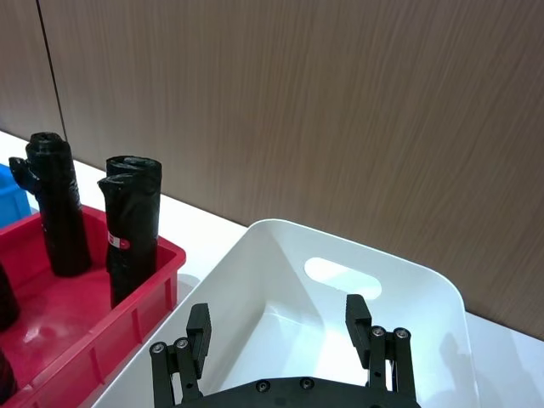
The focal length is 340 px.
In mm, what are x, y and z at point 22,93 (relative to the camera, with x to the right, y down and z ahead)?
(-452, -202, 604)

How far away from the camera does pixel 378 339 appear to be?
142 millimetres

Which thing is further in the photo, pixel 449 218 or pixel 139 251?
pixel 449 218

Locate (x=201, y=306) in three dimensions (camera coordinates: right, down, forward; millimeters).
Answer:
(-32, 48, 156)

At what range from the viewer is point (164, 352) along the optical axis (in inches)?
5.38

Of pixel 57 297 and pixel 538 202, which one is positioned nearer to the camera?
pixel 538 202

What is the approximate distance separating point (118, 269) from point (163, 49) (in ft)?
0.97

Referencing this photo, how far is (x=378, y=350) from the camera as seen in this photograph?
0.14 m

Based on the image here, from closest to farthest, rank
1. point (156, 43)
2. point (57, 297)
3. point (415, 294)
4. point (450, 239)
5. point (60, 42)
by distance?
1. point (415, 294)
2. point (57, 297)
3. point (450, 239)
4. point (156, 43)
5. point (60, 42)

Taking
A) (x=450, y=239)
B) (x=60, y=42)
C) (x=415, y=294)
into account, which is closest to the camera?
(x=415, y=294)

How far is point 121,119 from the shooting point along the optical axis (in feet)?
1.75

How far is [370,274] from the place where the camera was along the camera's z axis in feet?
1.09

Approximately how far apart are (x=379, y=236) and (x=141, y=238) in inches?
11.52

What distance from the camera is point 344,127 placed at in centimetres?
38.7

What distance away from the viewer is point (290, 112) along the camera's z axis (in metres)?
0.41

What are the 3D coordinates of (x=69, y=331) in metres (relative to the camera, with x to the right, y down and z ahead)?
(-0.201, 0.127, 0.331)

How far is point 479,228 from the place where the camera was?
37.2 centimetres

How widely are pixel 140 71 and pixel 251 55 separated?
182 millimetres

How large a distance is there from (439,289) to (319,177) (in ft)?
0.64

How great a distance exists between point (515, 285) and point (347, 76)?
309 millimetres

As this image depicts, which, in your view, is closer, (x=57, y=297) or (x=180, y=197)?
(x=57, y=297)

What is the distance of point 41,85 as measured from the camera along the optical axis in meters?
0.57

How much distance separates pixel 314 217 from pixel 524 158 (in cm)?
24.4
